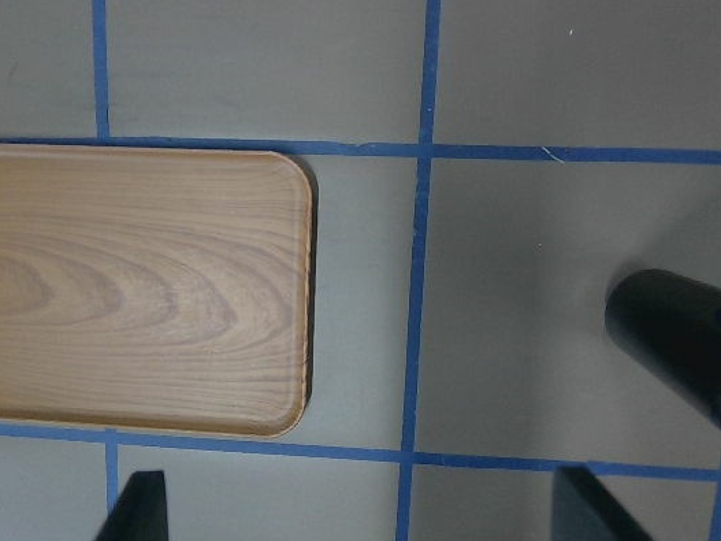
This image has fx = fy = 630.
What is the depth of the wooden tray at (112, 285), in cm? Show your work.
Real span: about 22.2 cm
Edges: (108, 423), (117, 148)
Span in pixels = sqrt((117 - 108)^2 + (423 - 148)^2) = 275 px
Distance from the camera = focal length * real span / span in pixels = 630 * 22.2 / 275 = 50.9 cm
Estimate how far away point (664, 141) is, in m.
0.445
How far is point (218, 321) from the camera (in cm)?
49.4
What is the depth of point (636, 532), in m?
0.117
